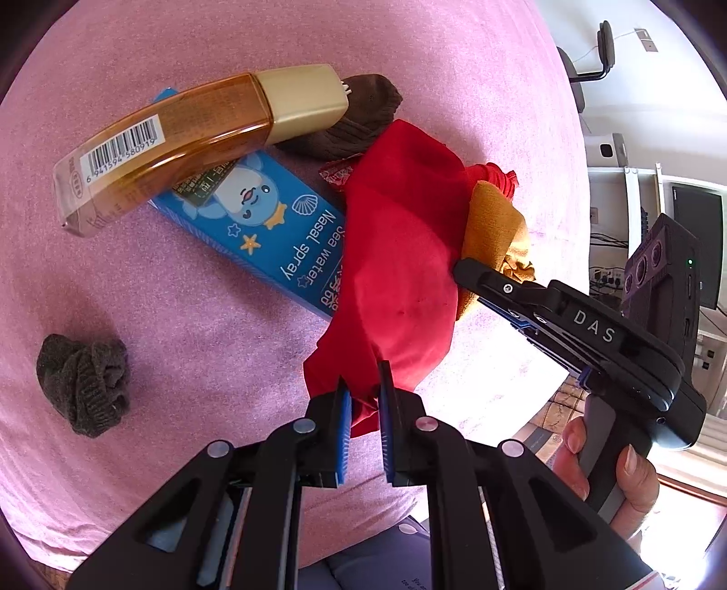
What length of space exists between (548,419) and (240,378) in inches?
43.33

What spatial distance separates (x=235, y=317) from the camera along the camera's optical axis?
0.150 m

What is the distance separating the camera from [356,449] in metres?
0.211

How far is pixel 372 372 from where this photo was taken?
10.6cm

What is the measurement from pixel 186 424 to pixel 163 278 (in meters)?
0.094

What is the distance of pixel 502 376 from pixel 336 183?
0.280m

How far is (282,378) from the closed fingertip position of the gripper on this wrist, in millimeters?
68

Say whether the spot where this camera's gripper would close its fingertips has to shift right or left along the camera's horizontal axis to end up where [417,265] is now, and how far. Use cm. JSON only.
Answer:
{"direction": "right", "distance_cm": 2.6}

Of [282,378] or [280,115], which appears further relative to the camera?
[282,378]

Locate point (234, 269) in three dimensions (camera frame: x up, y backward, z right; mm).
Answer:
(19, -145, -74)

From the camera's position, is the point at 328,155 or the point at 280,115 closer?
the point at 280,115

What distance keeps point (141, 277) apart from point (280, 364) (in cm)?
10.1

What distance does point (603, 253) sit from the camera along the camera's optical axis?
102.5cm

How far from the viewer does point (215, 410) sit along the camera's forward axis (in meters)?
0.151

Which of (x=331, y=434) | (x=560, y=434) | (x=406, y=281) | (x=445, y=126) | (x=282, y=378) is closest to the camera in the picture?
(x=331, y=434)

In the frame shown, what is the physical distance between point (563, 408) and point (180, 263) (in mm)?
1182

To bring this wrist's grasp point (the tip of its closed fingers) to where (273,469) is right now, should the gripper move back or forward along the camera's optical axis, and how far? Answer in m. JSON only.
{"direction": "back", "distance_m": 0.074}

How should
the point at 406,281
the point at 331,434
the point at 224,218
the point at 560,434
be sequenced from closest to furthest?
the point at 331,434 → the point at 224,218 → the point at 406,281 → the point at 560,434

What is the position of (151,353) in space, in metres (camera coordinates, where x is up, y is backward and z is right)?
(-0.030, -0.126, -0.125)

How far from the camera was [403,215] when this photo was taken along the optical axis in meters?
0.132

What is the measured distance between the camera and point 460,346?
0.811 feet

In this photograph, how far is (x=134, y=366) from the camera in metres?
0.121

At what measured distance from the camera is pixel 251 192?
104 millimetres

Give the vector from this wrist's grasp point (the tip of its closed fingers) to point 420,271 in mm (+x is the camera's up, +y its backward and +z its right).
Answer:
(50, -5, 27)

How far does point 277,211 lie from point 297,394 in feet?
0.400

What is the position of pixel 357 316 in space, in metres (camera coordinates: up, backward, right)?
(-0.005, -0.111, -0.003)
